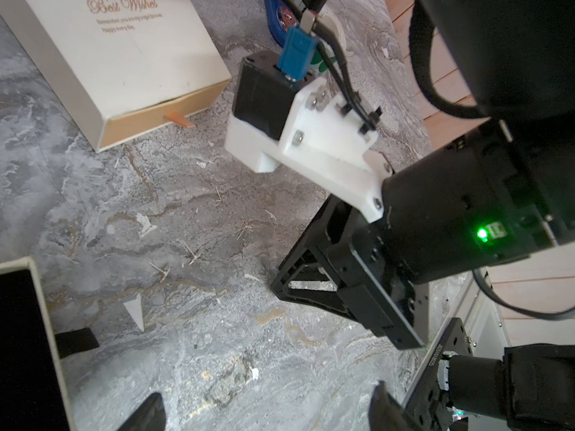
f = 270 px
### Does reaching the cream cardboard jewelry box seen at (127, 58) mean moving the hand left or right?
left

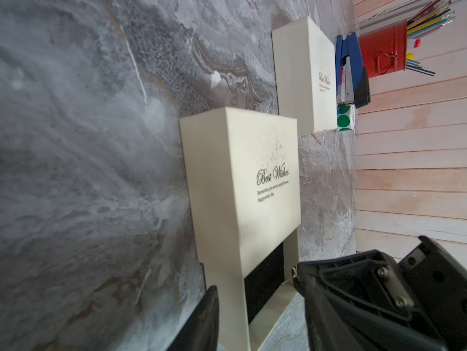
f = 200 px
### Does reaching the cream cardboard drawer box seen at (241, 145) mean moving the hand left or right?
left

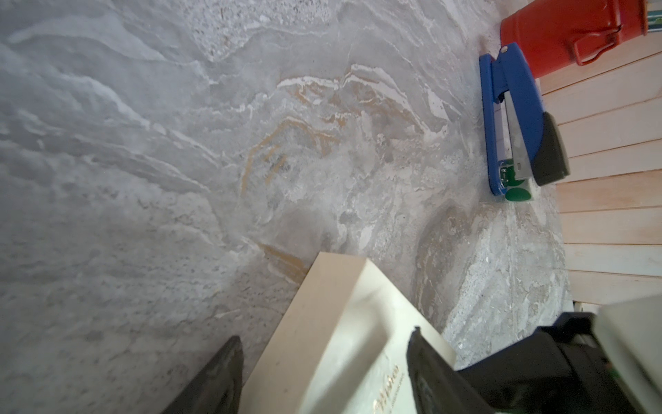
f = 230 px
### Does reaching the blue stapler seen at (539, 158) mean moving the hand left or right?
right

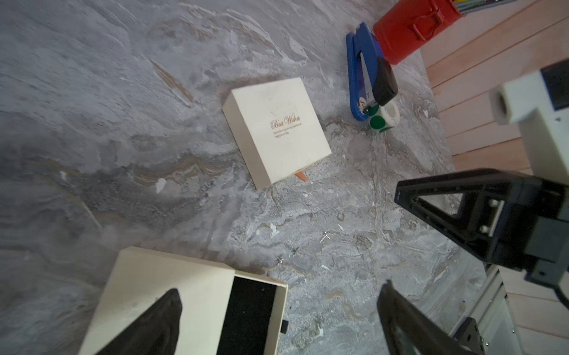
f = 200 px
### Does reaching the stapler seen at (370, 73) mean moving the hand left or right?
right

